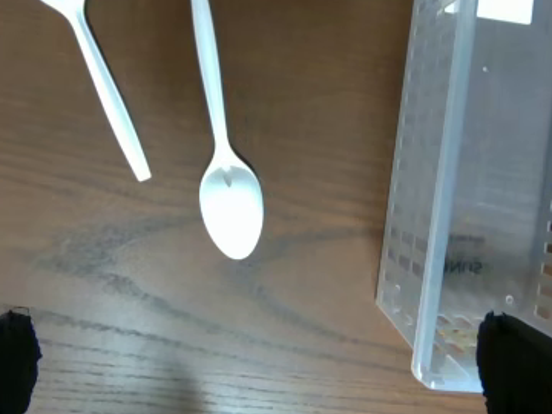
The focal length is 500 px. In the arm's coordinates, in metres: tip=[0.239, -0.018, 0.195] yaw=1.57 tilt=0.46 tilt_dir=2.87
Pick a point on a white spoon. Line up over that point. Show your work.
White spoon: at (233, 209)
Where the gripper would land: (205, 217)
Offset right in the picture ≈ 0.017 m
Offset up in the picture ≈ 0.004 m
Picture right, in the arm's axes = (cos(yaw), sin(yaw)) = (cos(1.57), sin(1.57)) = (0.001, 1.000)
Picture up, in the arm's axes = (-sin(yaw), cos(yaw)) = (-1.000, 0.001)
Move = offset right * picture right + offset up * picture up = 0.017 * (0.001, 1.000) + 0.004 * (-1.000, 0.001) = (-0.004, 0.017) m
Goal = tip + move = (0.239, -0.018) + (-0.004, 0.017) = (0.235, -0.001) m
Distance to move = sqrt((-0.004)^2 + 0.017^2) = 0.017 m
Already lined up (within 0.02 m)? 0.017 < 0.02, so yes
